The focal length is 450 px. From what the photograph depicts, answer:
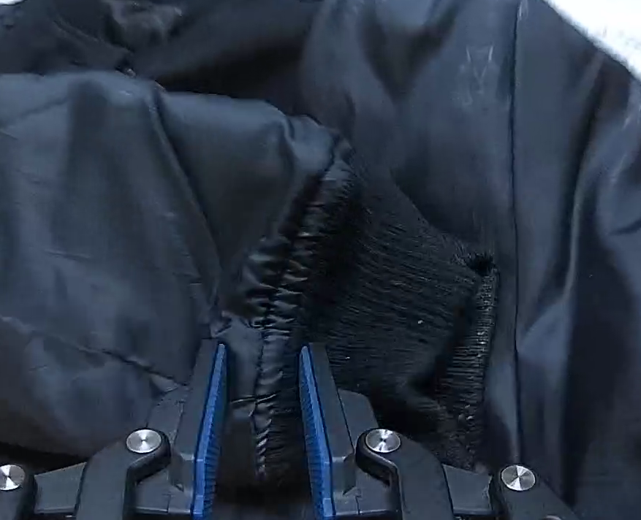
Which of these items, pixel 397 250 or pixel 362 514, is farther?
pixel 397 250

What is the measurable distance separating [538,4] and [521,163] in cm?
8.1

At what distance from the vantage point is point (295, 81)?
0.532 feet

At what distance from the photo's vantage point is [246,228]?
117 mm

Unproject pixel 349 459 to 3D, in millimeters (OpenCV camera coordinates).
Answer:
(6, 36, 75)

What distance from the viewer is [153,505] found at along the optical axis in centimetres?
6.2

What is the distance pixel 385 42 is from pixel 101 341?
0.458 feet

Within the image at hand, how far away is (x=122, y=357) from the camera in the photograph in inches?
4.59

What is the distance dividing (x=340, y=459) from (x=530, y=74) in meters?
0.121

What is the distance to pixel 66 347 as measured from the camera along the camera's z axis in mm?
116

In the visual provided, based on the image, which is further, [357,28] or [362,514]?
[357,28]

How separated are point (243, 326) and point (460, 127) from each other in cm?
8.5

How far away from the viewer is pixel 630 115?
124 millimetres

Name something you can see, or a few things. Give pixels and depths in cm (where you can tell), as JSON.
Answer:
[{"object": "sleeve", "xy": [272, 329], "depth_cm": 10.9}, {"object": "jacket", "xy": [594, 219]}]

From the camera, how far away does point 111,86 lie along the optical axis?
138 mm

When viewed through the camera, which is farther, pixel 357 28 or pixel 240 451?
pixel 357 28

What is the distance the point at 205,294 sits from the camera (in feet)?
0.394

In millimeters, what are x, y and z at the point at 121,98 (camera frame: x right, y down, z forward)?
(-65, -54, 132)
